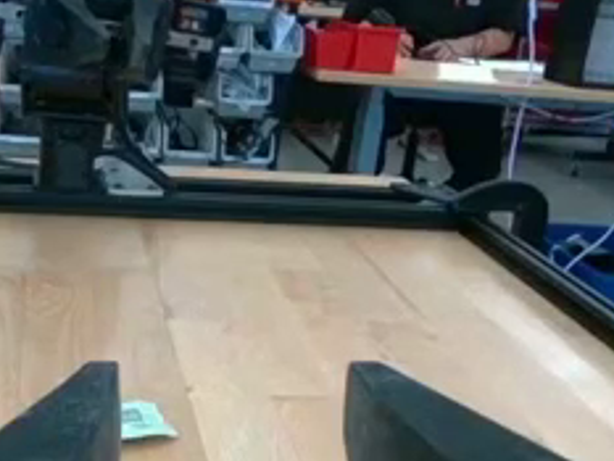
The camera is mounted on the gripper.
[request] Please tell me the depth of the point at (507,72) as seen from the camera. [inches]
[reply] It's roughly 108.2 in from the lens.
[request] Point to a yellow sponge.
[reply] The camera can't see the yellow sponge from here.
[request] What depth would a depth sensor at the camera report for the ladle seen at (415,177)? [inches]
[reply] I can't see the ladle here.
[request] Tell me how far it is between the point at (473,285) and the point at (93,106). [inches]
[reply] Estimated: 13.4 in.
[request] Please tell me whether the desk seen at (565,85) or the point at (575,399) is farther from the camera.
[reply] That would be the desk seen at (565,85).
